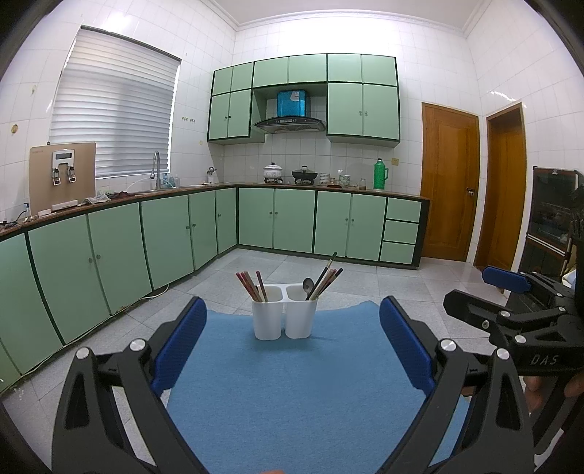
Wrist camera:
- If you measured straight from the surface at (464,164) to the blue mat at (292,393) with a ruler, what would you get?
- 3.17 m.
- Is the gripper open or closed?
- The gripper is open, with its two jaws spread well apart.
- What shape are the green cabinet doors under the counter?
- The green cabinet doors are rectangular.
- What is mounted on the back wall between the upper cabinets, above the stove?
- It is a range hood.
